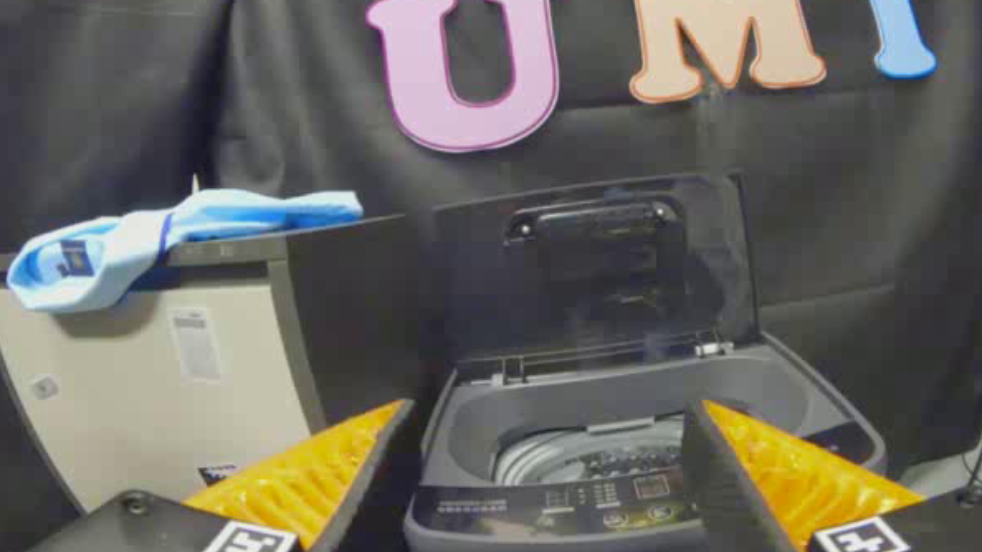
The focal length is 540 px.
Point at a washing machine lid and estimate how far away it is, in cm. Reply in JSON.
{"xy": [597, 276], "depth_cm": 56.5}
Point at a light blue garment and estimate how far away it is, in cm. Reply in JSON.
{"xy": [121, 243], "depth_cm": 25.9}
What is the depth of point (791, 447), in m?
0.110
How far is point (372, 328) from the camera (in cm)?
39.3
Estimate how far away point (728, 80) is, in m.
0.736
